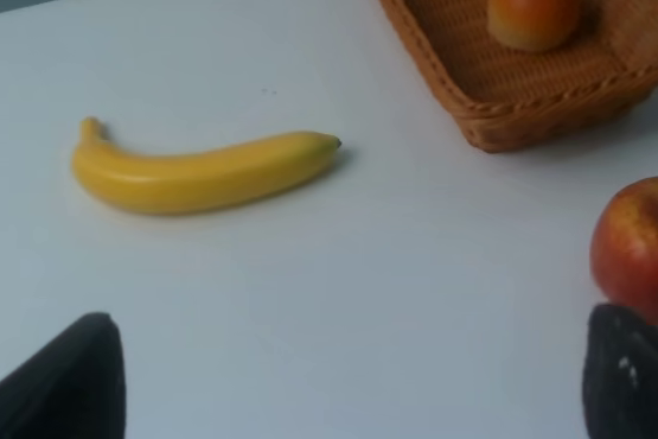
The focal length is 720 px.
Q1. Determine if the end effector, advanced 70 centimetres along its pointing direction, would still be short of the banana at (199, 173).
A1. no

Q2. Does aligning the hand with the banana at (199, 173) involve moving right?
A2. no

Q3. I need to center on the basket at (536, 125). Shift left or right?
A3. right

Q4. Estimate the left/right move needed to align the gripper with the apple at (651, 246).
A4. right 16.6 centimetres

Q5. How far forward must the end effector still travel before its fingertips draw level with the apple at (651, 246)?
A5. 22.9 centimetres

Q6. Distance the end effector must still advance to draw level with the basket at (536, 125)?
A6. 33.3 centimetres

